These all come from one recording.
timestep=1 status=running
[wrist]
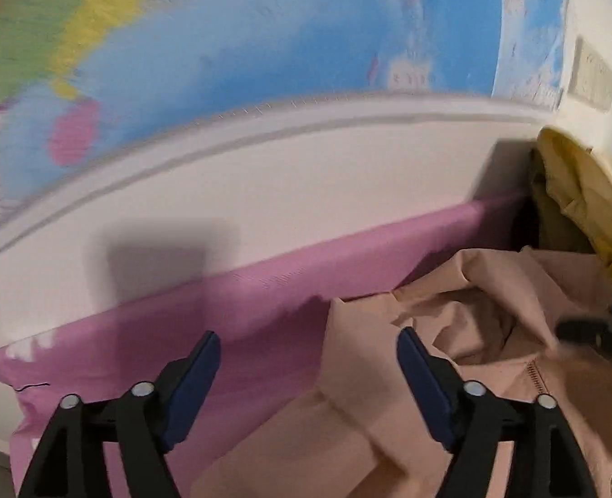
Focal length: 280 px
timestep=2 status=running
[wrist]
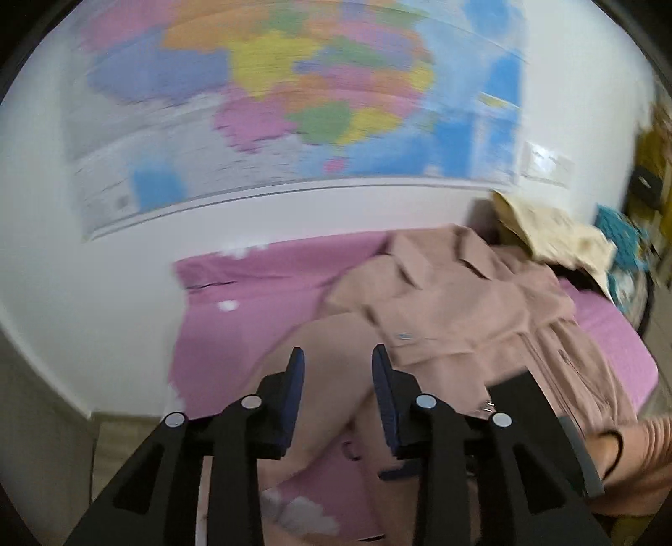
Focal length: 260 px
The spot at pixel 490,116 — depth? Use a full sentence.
The depth at the spot at pixel 490,116 is 0.340 m.
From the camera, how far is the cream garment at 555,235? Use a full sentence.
From the viewpoint of this photo, the cream garment at 555,235 is 0.363 m away.
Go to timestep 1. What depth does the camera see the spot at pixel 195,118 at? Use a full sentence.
The distance between the lens and the spot at pixel 195,118 is 0.114 m.
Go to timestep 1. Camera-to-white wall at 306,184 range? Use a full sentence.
The depth at the white wall at 306,184 is 0.170 m.
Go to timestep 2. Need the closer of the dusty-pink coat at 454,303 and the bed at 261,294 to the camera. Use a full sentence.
Comparing how far the dusty-pink coat at 454,303 and the bed at 261,294 are from the camera, the nearer is the dusty-pink coat.
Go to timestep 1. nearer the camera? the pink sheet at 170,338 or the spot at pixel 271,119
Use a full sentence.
In the comparison between the pink sheet at 170,338 and the spot at pixel 271,119, the closer to the camera is the spot at pixel 271,119.
